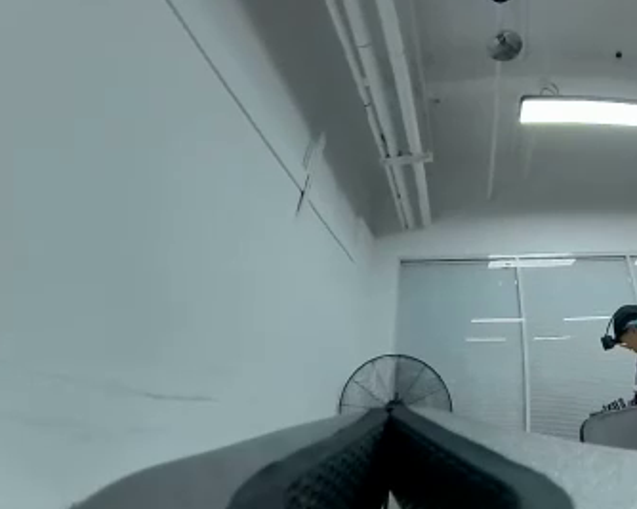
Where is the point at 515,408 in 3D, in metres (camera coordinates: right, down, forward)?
(1.452, 1.190, 1.682)

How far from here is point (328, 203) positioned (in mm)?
1969

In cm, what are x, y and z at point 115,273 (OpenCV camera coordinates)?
(-54.3, 4.5, 72.0)

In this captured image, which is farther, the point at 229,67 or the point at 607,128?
the point at 607,128

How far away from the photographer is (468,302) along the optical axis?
2.221 metres

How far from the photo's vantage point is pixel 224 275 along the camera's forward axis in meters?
1.086

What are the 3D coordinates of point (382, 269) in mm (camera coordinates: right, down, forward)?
(602, 144, 2687)

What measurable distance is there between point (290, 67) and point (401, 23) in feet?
2.238

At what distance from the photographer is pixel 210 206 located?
3.415 feet

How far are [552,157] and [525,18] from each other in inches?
61.96

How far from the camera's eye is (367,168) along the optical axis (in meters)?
2.827

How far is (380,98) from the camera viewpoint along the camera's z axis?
1.580m

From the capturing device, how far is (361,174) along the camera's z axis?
265.8cm

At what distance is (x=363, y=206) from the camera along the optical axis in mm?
2675

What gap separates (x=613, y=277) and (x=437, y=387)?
189.5 centimetres

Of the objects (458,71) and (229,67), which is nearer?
(229,67)

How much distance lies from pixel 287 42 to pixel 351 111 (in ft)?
3.522

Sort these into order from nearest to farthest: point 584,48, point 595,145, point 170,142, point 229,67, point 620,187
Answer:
point 170,142 → point 229,67 → point 584,48 → point 620,187 → point 595,145

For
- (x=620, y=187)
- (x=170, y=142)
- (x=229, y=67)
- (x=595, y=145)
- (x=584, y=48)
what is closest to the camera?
(x=170, y=142)

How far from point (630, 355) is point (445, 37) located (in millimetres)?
3110

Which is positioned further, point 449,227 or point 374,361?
point 449,227

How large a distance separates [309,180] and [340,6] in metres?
0.938

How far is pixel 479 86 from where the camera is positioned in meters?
2.039
